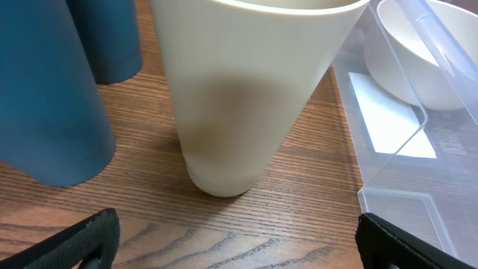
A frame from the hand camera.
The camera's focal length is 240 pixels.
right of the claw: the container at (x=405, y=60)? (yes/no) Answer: Yes
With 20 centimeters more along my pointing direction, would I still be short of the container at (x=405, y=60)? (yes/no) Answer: No
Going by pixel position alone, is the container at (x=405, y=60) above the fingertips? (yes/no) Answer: Yes
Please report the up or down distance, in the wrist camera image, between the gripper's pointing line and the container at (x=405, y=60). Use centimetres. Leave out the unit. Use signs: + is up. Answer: +4.4
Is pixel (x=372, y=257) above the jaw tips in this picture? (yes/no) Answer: No
